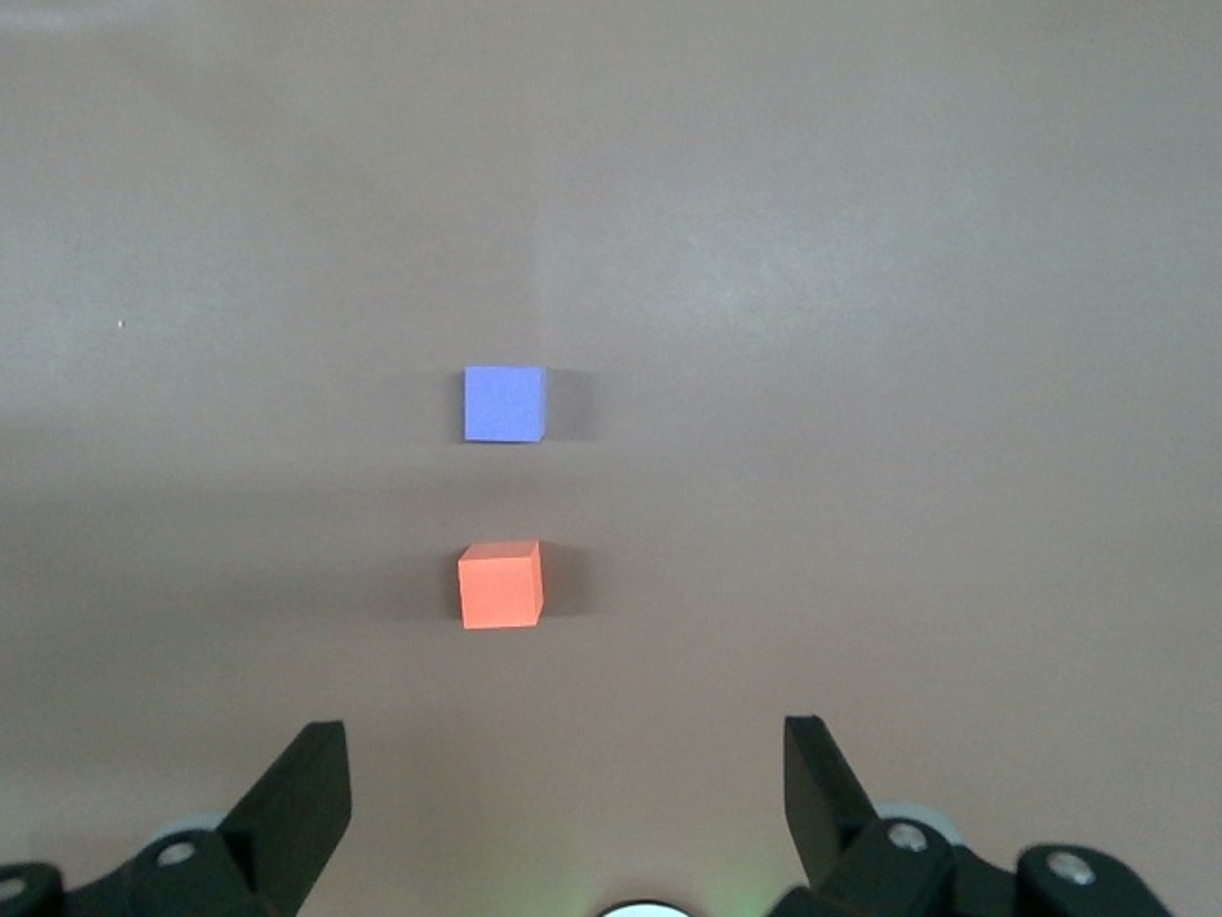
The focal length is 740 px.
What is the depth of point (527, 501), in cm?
67.5
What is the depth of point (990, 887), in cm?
10.0
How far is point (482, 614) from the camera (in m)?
0.630
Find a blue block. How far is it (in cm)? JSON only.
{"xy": [506, 396], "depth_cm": 59.9}
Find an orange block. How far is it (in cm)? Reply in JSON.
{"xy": [499, 572], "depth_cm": 62.5}
